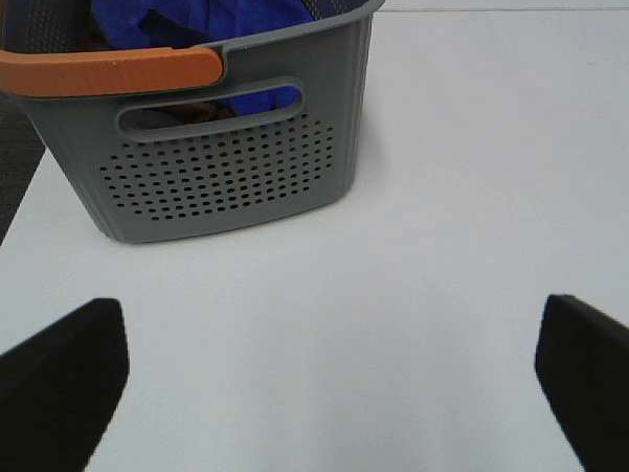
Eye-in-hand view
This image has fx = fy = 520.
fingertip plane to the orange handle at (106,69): 7.7 inches
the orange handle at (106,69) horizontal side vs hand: left
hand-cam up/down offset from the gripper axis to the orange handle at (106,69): 1.4 inches up
